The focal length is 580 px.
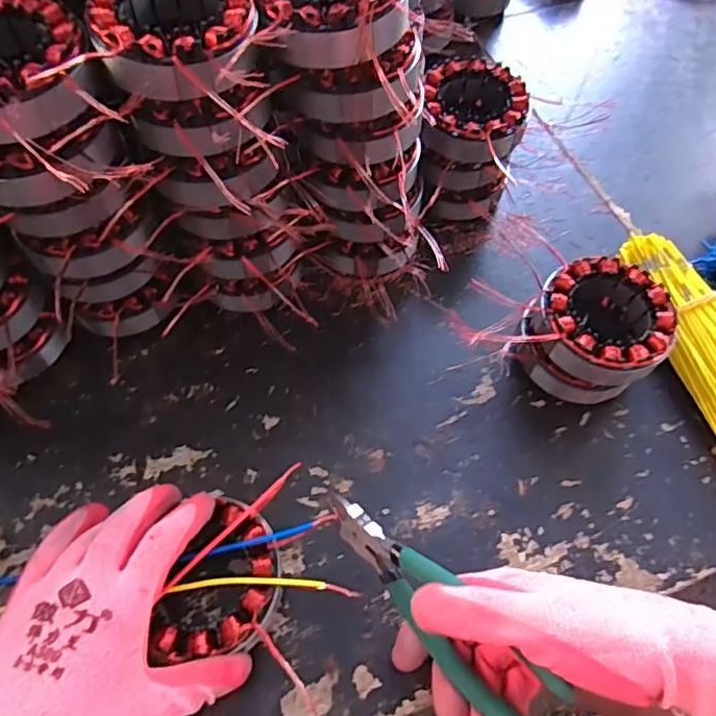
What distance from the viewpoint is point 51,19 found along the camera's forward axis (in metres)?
0.286

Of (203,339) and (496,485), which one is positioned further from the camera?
(203,339)

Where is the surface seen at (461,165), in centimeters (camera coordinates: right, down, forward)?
(8.1, -15.1, 44.6)

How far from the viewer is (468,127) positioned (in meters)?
0.419

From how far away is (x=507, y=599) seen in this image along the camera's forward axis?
0.916ft

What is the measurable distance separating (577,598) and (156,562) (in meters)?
0.203

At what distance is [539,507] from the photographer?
0.400 metres

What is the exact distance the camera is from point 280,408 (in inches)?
16.96

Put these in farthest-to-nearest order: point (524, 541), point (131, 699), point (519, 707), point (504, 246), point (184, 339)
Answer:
point (504, 246), point (184, 339), point (524, 541), point (519, 707), point (131, 699)

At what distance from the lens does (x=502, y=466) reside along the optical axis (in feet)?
1.357

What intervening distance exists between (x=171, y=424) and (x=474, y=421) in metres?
0.219

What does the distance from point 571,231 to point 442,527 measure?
28.8 cm

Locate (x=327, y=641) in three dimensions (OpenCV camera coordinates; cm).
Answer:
(-1.8, 16.6, 35.6)

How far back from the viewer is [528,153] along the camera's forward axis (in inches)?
21.75

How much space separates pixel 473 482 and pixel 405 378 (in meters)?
0.090

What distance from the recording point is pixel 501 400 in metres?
0.439

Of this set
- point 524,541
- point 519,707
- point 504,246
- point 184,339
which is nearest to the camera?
point 519,707

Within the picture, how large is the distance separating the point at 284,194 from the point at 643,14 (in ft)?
1.930

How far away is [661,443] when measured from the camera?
1.394 ft

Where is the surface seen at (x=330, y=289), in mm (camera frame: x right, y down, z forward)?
(-23, -58, 485)

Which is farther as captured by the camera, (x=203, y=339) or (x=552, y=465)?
(x=203, y=339)

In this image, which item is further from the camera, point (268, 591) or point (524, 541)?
point (524, 541)

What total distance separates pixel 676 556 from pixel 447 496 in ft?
0.486
